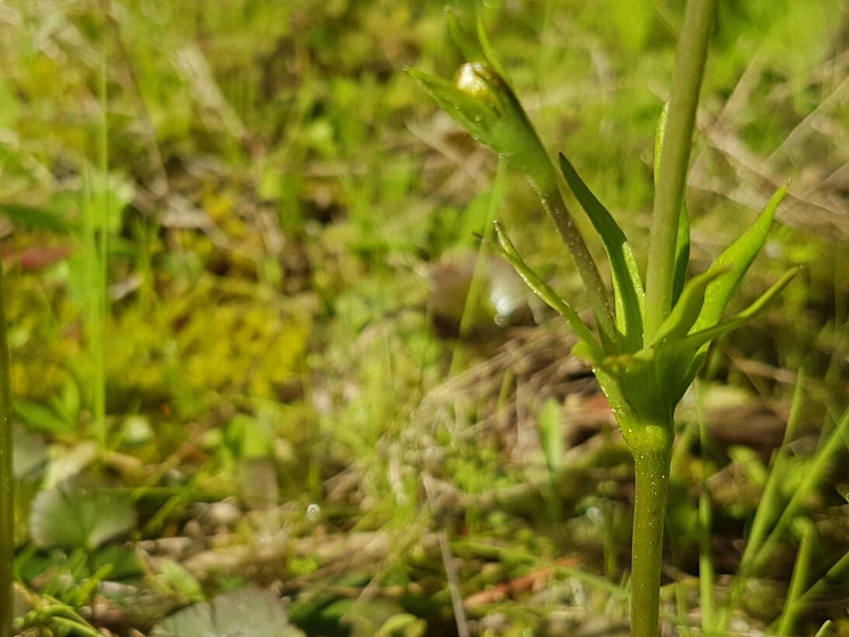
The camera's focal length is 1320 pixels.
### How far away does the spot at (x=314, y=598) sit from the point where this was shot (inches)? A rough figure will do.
Its depth is about 8 in.

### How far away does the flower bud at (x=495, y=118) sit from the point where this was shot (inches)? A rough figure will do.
Its depth is about 5 in.

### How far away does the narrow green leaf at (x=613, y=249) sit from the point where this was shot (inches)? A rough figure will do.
Its depth is about 5 in.

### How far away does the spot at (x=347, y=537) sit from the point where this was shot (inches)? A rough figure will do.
Its depth is about 9 in.

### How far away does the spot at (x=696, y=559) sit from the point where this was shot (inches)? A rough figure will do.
Its depth is about 8 in.

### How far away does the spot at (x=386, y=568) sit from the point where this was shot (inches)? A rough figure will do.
Its depth is about 8 in.

